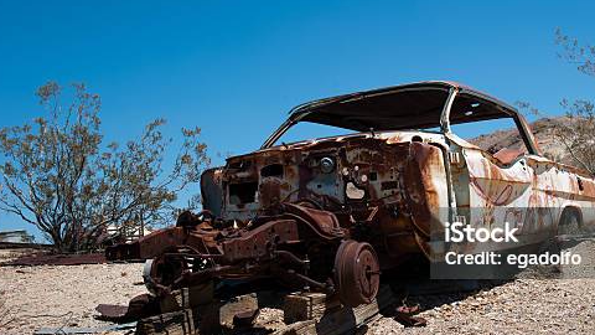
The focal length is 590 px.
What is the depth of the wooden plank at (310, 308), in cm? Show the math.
Edges: (283, 315), (339, 304)
Real span ≈ 39.4 cm
Span in the image = sqrt((339 - 283)^2 + (315 - 304)^2) = 57 px
Depth = focal length * real span / span in the image = 590 * 39.4 / 57 = 407.8 cm
